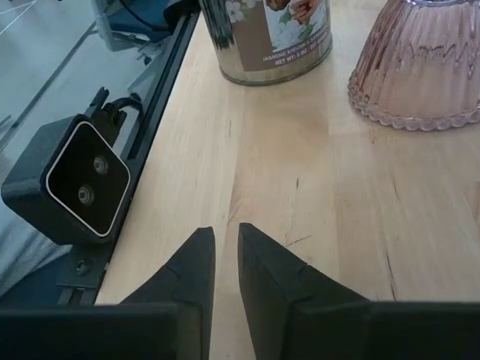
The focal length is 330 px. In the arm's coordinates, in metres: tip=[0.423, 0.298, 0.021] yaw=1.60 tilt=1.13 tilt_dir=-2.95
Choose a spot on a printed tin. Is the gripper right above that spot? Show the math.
Printed tin: pixel (270, 41)
Spot straight below the gripper: (249, 277)
Offset right in the picture ≈ 0.034 m
Offset up in the picture ≈ 0.125 m
Picture right, in the arm's axes = (cos(yaw), sin(yaw)) = (cos(1.60), sin(1.60)) = (-0.029, 1.000)
Picture up, in the arm's axes = (-sin(yaw), cos(yaw)) = (-1.000, -0.029)
Move = offset right · picture right + offset up · picture up = 0.034 · (-0.029, 1.000) + 0.125 · (-1.000, -0.029) = (-0.126, 0.030) m
New position = tip + move = (0.423, 0.298) + (-0.126, 0.030) = (0.297, 0.328) m
Distance to move = √((-0.126)² + 0.030²) = 0.130 m
Lined up (within 0.02 m)? 0.130 ≥ 0.02, so no
